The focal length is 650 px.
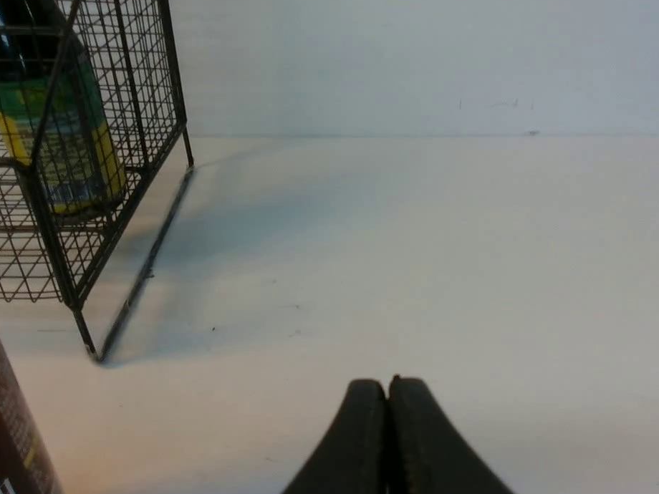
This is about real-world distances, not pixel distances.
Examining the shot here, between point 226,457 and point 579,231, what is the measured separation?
0.268m

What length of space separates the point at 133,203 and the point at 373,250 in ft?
0.477

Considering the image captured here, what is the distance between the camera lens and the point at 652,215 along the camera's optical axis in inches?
17.09

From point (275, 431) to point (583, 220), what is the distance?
25.9 cm

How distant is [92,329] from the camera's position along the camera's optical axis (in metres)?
0.349

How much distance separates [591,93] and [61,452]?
46.0 centimetres

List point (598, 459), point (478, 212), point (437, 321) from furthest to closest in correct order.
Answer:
point (478, 212) > point (437, 321) > point (598, 459)

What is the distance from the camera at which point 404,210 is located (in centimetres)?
44.6

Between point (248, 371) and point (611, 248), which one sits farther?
point (611, 248)

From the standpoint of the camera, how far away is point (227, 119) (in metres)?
0.560

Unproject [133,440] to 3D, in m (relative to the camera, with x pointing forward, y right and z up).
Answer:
(0.288, -0.086, -0.085)

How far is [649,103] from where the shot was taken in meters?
0.524

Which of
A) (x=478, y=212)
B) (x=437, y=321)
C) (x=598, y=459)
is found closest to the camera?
(x=598, y=459)

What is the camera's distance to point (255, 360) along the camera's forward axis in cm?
32.8

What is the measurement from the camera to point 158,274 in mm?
391

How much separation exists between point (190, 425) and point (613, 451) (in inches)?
7.32

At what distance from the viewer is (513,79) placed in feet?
1.719

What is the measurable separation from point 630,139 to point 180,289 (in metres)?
0.385

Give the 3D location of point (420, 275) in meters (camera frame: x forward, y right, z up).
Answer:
(0.384, 0.054, -0.017)

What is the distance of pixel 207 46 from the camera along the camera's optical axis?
1.725 ft

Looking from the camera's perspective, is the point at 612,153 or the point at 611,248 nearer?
the point at 611,248

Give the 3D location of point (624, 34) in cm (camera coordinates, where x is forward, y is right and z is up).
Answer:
(49.6, 22.7, 16.4)
